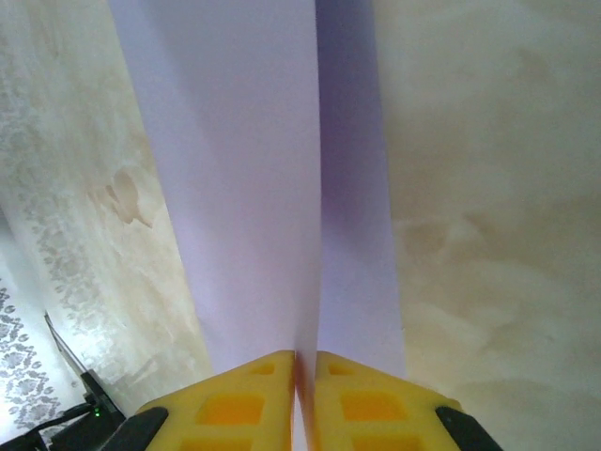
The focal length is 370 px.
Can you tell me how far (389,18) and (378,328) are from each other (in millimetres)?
66

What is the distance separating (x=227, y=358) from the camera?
15.9 cm

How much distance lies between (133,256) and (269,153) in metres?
0.137

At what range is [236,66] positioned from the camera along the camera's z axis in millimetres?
92

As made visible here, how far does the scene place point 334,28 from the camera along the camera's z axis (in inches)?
2.76

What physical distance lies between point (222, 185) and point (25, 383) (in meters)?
0.775

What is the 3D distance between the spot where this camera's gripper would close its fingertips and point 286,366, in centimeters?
1.6

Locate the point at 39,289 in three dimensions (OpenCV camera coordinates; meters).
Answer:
(-0.426, 0.098, 0.597)

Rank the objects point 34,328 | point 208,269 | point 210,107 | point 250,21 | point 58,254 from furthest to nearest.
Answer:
1. point 34,328
2. point 58,254
3. point 208,269
4. point 210,107
5. point 250,21

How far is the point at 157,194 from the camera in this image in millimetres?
151

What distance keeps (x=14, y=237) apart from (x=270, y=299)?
2.088 feet

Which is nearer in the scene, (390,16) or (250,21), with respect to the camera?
(390,16)

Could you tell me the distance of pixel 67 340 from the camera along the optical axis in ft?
1.836

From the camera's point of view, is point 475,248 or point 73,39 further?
point 73,39

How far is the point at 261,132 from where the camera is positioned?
0.095 meters

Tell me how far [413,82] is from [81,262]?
0.314 m

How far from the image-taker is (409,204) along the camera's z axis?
0.072 m

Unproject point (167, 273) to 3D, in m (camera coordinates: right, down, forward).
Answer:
(-0.063, 0.021, 0.174)

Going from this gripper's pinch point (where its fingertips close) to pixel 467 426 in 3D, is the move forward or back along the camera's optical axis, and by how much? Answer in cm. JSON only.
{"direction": "back", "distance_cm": 3.5}

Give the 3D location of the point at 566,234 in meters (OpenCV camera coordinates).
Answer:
(0.040, 0.001, 0.055)

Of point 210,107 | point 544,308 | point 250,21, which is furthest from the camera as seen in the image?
point 210,107

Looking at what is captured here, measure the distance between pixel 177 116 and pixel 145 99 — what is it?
0.85 inches

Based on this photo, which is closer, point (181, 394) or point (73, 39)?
point (181, 394)

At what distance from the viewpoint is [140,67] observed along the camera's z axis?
125 mm

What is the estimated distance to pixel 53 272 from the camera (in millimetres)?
416

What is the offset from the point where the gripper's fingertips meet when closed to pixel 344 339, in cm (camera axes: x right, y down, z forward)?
(1.1, -0.5, 0.8)

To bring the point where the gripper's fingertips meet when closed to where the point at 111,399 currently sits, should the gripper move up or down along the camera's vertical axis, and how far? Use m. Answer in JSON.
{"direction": "down", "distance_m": 0.177}
